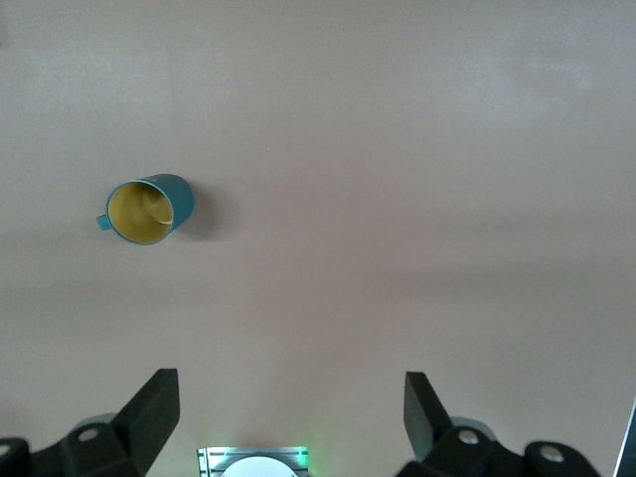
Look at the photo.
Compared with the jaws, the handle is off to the left.
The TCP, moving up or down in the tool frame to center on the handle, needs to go 1.7 in up.
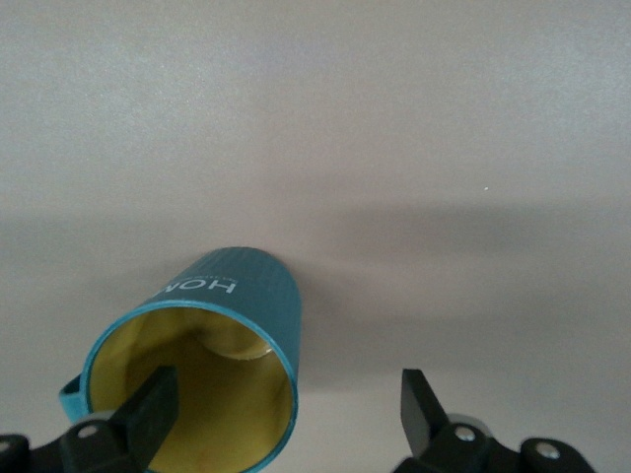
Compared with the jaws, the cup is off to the left.
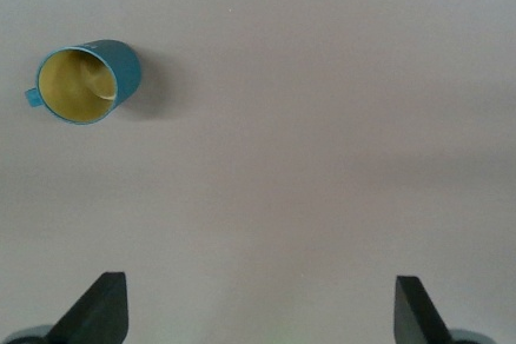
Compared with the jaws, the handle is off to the left.
